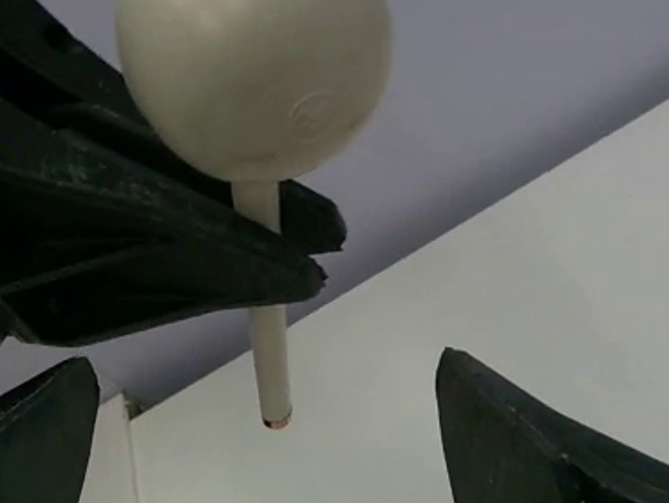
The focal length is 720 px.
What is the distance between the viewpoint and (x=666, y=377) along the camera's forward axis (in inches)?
18.20

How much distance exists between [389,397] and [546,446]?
46.2 cm

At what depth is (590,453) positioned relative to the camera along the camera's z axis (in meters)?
0.092

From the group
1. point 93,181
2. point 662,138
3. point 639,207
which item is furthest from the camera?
point 662,138

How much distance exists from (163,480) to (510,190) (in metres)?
0.402

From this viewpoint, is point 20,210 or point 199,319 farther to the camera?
point 199,319

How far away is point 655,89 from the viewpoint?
0.658 metres

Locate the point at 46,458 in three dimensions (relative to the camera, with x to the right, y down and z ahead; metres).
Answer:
(-0.048, 0.034, 0.114)

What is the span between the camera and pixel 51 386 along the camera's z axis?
0.120 metres

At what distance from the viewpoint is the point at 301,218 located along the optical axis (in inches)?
6.87

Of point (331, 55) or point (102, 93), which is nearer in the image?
point (331, 55)

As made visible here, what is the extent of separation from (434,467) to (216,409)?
218 mm

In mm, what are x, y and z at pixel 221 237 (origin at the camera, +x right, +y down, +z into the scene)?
(-26, -3, 162)

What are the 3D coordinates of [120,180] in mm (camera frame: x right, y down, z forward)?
(-48, -16, 159)

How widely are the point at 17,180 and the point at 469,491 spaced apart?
0.112 m

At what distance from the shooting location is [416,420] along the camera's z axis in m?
0.522

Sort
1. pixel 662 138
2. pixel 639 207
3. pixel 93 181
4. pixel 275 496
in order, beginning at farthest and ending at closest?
pixel 662 138 → pixel 639 207 → pixel 275 496 → pixel 93 181

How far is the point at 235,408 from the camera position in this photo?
613mm

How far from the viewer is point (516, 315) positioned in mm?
549

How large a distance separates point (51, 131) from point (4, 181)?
0.016 metres

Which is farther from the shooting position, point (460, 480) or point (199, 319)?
point (199, 319)

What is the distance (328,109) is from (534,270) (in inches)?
18.71

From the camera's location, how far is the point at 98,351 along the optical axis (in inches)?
24.68
